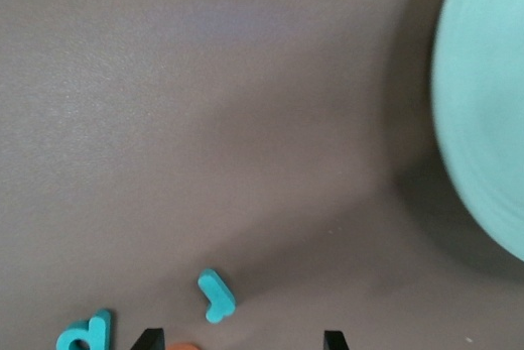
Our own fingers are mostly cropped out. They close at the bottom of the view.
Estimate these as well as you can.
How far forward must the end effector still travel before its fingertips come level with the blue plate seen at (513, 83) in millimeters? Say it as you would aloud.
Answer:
twenty-six millimetres
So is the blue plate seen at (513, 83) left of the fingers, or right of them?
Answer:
right
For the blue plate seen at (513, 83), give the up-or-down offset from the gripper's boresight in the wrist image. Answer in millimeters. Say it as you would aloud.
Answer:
up one hundred fourteen millimetres
